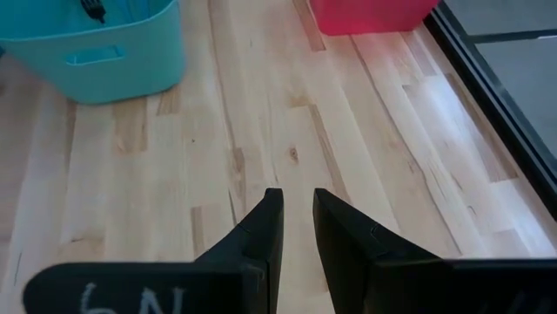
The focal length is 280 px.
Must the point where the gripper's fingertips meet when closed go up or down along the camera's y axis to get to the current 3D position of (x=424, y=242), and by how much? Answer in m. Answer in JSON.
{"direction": "down", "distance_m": 0.077}

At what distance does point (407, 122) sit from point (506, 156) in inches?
5.05

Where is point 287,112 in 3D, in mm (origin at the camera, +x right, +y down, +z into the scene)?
(14, -55, 371)

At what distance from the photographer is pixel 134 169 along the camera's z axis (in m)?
0.322

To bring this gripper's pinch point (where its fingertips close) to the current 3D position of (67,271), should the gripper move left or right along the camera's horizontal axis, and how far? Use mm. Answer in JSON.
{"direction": "left", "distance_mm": 36}

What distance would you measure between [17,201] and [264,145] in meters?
0.272

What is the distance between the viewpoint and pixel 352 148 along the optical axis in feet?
1.151

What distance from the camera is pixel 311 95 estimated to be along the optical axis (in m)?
0.386

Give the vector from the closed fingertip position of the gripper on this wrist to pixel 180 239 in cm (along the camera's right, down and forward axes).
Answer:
(-11.0, 6.9, 18.1)

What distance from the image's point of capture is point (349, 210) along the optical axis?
0.283 feet

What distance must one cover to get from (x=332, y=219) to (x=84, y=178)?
32.6cm

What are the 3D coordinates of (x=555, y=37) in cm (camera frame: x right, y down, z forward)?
(174.5, -72.5, 175.4)

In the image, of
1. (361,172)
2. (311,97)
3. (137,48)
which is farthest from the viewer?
(311,97)

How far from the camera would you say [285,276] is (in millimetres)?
279

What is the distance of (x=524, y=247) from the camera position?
0.304 metres

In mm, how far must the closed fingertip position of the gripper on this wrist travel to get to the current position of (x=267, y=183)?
215

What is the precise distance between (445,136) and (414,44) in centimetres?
17.0

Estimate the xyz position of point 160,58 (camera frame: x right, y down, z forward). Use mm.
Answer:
(-131, -108, 317)

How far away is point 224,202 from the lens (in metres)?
0.310

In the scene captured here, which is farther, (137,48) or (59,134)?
(59,134)

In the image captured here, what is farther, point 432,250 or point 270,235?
point 432,250

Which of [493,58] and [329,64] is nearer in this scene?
[329,64]

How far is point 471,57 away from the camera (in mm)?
414

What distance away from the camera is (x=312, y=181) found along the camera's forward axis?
32.7 cm

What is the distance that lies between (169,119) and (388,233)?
33.4cm

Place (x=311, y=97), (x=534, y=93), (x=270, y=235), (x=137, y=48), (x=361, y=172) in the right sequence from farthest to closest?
(x=534, y=93) > (x=311, y=97) > (x=361, y=172) > (x=137, y=48) > (x=270, y=235)

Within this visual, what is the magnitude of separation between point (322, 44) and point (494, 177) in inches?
11.52
